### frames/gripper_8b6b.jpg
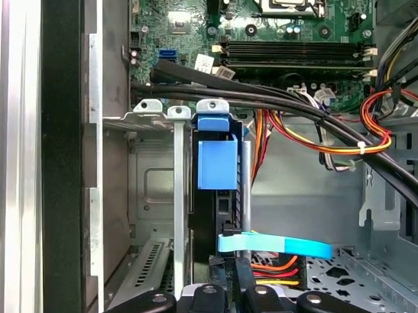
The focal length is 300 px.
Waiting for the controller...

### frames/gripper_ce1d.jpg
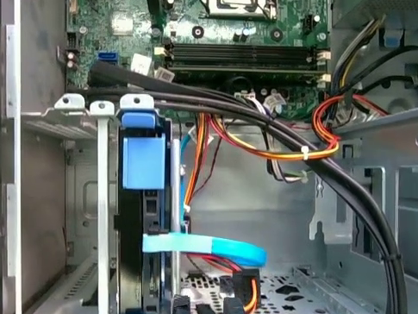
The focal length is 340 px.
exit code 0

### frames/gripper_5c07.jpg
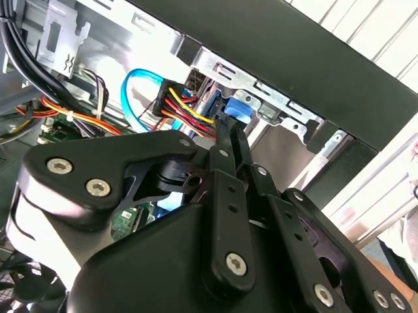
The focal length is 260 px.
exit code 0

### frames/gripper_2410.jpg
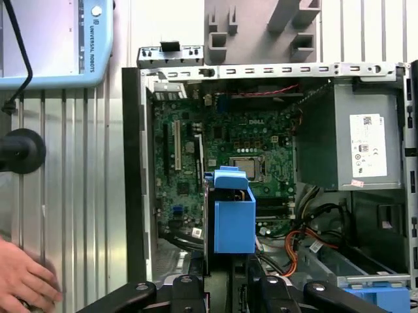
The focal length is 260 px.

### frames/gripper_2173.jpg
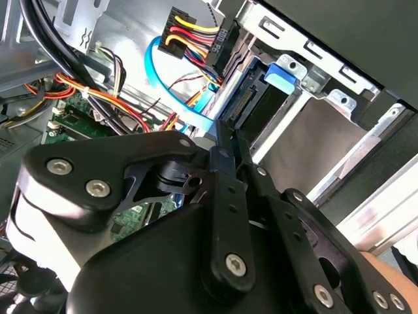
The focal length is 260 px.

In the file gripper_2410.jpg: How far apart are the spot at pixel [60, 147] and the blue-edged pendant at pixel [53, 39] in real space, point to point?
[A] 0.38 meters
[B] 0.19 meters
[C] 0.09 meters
[B]

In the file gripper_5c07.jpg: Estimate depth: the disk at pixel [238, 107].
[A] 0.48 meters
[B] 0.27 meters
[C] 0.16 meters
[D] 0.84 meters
[C]

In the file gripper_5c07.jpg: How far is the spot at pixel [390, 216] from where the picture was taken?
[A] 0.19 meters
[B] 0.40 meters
[B]

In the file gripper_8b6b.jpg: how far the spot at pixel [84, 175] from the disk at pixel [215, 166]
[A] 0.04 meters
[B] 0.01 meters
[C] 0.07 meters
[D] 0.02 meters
[C]

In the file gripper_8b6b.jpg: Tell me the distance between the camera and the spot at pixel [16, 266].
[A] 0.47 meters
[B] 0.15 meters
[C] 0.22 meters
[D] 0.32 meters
[D]

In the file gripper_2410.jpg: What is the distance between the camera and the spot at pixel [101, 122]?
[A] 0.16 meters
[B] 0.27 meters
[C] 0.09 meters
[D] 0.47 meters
[D]

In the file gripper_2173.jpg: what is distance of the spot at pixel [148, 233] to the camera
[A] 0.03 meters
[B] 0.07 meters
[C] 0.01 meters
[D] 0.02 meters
[B]

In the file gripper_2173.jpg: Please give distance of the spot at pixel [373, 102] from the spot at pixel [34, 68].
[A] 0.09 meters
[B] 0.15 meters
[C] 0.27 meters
[C]

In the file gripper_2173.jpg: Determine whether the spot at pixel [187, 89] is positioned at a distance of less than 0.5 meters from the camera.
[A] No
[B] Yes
[B]

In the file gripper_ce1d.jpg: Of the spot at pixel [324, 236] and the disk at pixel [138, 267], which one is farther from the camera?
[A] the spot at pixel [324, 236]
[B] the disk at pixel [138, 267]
[A]

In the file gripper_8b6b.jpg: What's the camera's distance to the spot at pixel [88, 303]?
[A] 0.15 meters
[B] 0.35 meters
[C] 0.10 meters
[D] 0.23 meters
[A]

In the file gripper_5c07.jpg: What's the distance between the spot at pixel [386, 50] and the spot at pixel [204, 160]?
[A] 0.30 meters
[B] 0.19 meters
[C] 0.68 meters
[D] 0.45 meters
[A]

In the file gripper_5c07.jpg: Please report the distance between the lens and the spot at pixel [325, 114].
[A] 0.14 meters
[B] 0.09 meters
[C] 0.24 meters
[A]

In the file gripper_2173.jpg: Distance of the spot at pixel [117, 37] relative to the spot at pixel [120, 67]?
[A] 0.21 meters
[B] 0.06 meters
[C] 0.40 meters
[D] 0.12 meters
[B]

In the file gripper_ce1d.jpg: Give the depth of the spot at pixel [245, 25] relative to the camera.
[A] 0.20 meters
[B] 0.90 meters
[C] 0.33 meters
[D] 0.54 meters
[C]

